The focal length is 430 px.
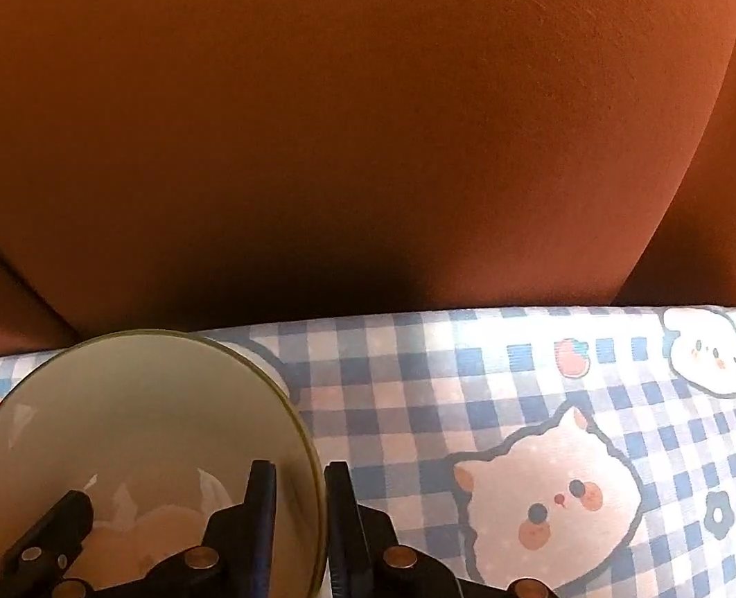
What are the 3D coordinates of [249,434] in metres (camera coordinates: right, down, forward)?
(-0.036, 0.042, 0.123)

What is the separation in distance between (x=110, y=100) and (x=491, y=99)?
0.412 feet

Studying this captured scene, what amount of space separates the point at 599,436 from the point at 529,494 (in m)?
0.05

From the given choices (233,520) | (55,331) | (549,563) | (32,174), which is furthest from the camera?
(55,331)

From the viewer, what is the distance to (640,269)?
226 millimetres

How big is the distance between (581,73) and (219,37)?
12.1 centimetres

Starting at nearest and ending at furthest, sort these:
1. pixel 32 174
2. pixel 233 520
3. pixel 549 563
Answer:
pixel 233 520, pixel 32 174, pixel 549 563

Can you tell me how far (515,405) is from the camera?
0.20m

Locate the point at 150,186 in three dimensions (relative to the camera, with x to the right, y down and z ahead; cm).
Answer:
(-7.8, -4.5, 13.9)

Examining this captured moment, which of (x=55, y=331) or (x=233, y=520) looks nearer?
(x=233, y=520)

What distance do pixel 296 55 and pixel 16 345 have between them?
216mm

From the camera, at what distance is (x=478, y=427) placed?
0.19 meters

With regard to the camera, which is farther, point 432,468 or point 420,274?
point 420,274

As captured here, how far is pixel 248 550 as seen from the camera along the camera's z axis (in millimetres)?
71

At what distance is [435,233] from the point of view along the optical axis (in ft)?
0.62

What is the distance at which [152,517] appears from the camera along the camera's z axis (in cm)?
12.5

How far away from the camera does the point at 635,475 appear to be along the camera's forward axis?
174 mm

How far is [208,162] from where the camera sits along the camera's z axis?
13.8cm

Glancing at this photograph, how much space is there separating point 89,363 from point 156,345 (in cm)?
2.7

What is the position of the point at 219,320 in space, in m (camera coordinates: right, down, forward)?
(-0.078, 0.010, 0.214)

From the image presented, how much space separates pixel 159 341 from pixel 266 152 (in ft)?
0.25

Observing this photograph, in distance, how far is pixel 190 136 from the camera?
0.421 feet

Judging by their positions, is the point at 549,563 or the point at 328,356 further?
the point at 328,356
